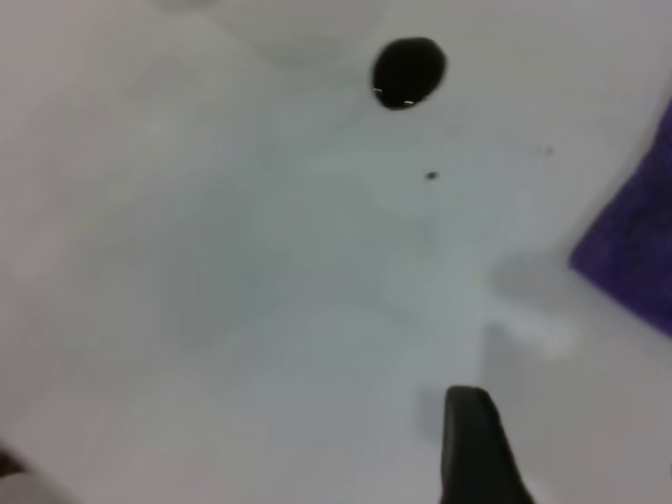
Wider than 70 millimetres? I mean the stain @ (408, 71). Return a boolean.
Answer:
false
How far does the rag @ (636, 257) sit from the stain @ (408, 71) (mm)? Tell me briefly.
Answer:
Just about 140 millimetres.
